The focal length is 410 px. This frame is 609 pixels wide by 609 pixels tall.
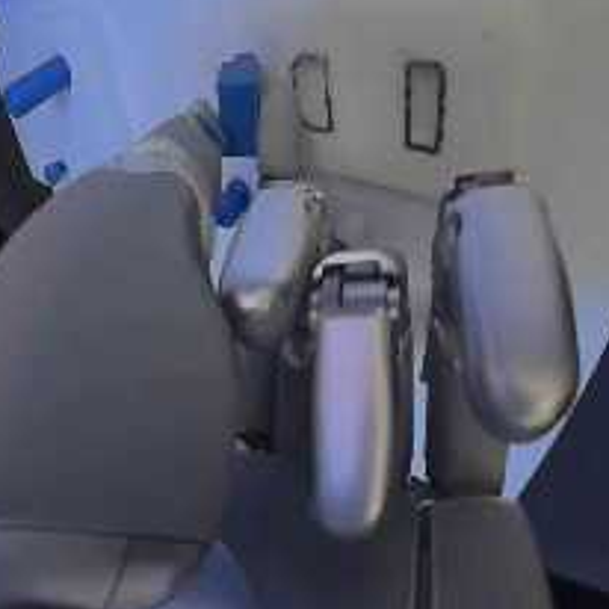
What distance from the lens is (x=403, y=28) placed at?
4.12 inches

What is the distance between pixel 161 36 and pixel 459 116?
0.120m

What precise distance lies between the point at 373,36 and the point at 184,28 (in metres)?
0.077

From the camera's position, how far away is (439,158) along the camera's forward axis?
12.3 cm

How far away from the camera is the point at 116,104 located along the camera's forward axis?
17.7 cm

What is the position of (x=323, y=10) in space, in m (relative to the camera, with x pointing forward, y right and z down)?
(0.111, 0.009, -0.071)

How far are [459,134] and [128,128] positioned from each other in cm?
15.8

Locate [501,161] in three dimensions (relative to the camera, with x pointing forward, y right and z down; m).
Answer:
(0.116, 0.062, -0.032)

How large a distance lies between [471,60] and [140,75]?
14.1 cm

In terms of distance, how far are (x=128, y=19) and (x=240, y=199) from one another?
0.274ft

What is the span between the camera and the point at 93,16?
0.495 ft

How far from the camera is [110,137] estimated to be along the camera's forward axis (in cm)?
18.8

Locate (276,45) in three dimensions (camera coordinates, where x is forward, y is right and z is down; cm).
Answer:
(12.5, -0.7, -7.0)

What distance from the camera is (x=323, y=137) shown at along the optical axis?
0.138m

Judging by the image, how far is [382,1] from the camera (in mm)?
103

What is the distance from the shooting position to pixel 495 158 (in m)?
0.115

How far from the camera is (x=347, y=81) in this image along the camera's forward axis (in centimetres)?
12.1
